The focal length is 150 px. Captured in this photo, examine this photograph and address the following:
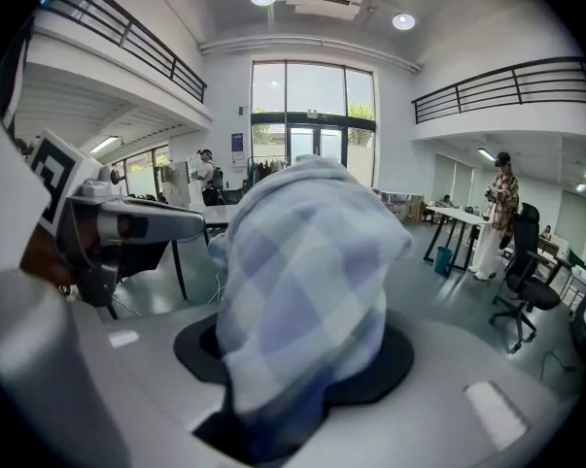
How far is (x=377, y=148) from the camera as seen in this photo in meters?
3.31

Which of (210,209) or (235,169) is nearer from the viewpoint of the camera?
(210,209)

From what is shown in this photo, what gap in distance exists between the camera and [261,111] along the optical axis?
9.915ft

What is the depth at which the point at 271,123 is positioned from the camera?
124.57 inches

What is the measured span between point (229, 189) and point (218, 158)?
864 mm

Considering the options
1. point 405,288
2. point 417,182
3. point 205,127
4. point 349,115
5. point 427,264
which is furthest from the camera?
point 417,182

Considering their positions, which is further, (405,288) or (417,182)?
(417,182)

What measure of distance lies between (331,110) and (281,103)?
134.8cm

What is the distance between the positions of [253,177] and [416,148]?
4.75 metres

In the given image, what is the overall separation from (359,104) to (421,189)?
10.512ft

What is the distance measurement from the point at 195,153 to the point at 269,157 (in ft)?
6.50

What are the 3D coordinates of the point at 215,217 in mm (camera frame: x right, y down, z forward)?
(-615, -130, 1075)

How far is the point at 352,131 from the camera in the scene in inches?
129.68

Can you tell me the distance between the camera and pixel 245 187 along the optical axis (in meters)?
3.49

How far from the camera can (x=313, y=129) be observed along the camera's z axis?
10.754ft

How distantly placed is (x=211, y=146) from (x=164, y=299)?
3575 millimetres

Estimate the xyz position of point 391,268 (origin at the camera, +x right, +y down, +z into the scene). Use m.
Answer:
(1.166, 0.423, 1.542)

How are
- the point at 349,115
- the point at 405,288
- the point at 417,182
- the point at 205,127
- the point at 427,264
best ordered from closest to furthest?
the point at 405,288 < the point at 427,264 < the point at 205,127 < the point at 349,115 < the point at 417,182

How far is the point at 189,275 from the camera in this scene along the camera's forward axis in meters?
1.45

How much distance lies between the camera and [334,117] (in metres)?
3.10

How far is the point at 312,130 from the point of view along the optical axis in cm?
330.0

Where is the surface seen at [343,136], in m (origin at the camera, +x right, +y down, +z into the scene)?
(1.346, -2.582, 3.309)
